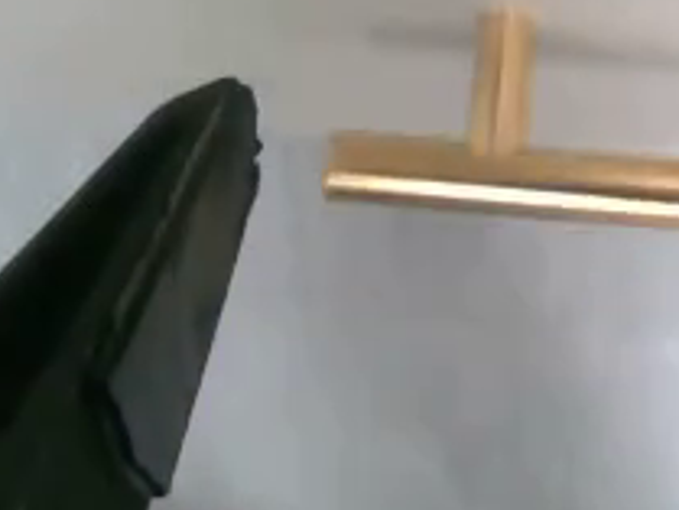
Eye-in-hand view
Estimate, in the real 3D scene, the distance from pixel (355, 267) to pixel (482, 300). 3.1 inches
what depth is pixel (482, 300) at 25.5 inches
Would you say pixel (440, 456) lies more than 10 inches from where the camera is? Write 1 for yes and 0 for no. 1
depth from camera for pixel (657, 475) 24.1 inches
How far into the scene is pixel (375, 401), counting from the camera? 25.8 inches
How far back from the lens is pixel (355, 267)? 26.3 inches
